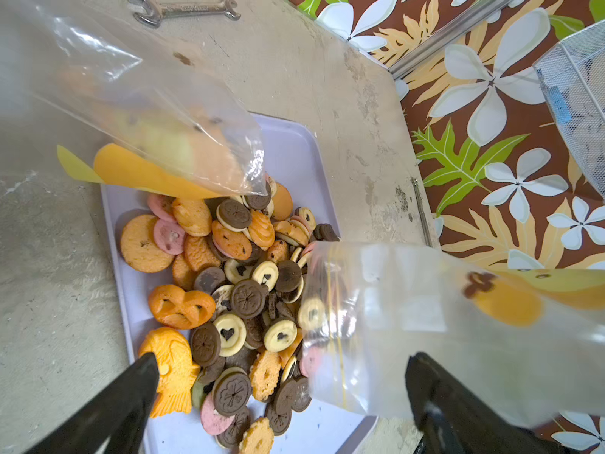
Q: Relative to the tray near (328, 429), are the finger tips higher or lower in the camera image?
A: Higher
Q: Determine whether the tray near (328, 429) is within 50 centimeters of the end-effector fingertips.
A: Yes
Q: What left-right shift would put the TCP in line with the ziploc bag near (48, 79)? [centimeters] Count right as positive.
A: -10.4
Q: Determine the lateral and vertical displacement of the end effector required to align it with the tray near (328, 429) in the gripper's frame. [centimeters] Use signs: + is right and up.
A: 4.9, -23.3
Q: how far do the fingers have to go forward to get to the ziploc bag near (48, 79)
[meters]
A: 0.064
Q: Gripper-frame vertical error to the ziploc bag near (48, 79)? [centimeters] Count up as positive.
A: 9.1
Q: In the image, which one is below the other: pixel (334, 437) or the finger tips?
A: Pixel (334, 437)
